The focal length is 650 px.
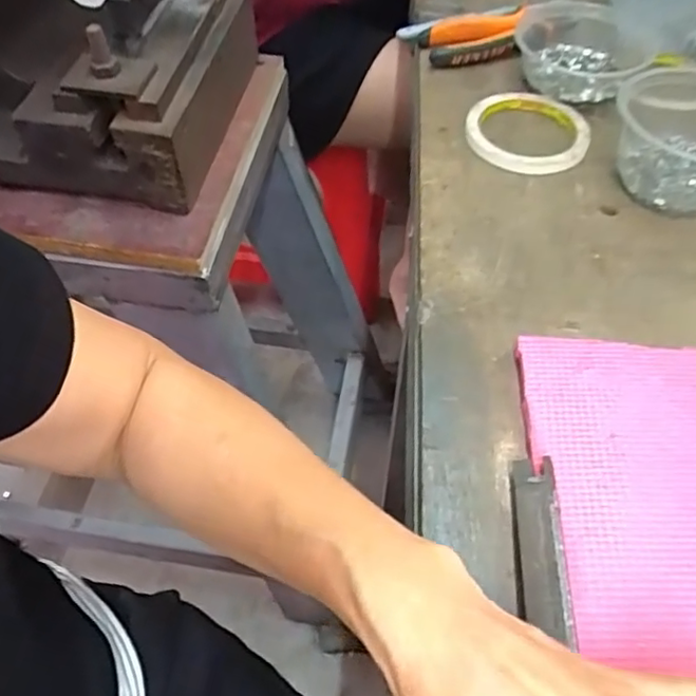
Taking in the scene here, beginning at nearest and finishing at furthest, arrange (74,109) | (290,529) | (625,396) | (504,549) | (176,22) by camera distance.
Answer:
1. (290,529)
2. (504,549)
3. (625,396)
4. (74,109)
5. (176,22)

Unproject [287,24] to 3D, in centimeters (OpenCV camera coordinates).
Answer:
(-8.2, -44.1, 88.3)

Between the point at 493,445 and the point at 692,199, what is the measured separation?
10.26 inches

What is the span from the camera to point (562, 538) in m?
0.322

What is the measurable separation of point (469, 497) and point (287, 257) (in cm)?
55.4

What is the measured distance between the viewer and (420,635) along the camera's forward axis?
23.1 cm

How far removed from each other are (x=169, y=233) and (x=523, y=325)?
281 millimetres

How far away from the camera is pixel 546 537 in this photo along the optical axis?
31.9cm

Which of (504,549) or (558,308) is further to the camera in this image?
(558,308)

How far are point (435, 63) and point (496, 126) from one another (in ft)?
0.330

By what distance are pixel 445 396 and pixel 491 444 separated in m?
0.038

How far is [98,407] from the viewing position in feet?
0.995

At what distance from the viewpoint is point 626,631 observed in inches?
11.93

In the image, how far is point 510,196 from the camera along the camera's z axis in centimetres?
49.1

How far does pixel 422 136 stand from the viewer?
1.708ft

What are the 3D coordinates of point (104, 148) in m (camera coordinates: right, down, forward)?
(-0.186, -0.152, 0.492)

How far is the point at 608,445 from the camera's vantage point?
357mm

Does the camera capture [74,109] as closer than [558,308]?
No

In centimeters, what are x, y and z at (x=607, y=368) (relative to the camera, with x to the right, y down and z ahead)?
(15.1, 1.2, 38.4)

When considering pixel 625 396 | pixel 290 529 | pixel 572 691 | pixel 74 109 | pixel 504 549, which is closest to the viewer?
pixel 572 691

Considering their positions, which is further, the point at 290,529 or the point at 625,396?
the point at 625,396

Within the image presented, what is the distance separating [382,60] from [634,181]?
45.7cm

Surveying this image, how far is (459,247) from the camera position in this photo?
459 mm
